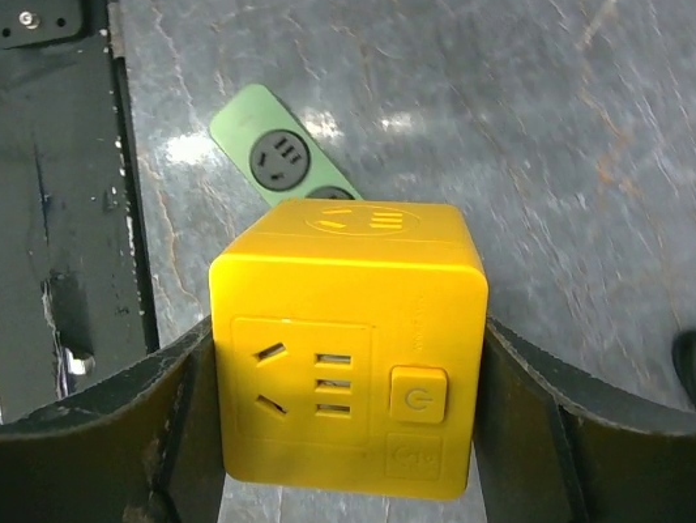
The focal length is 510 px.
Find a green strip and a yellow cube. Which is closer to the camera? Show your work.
Green strip: at (276, 156), depth ≈ 30.1 cm
Yellow cube: at (346, 326), depth ≈ 10.6 cm
Depths: 10.6 < 30.1
Answer: yellow cube
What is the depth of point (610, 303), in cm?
31.1
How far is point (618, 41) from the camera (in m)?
0.306
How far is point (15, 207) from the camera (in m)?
0.349
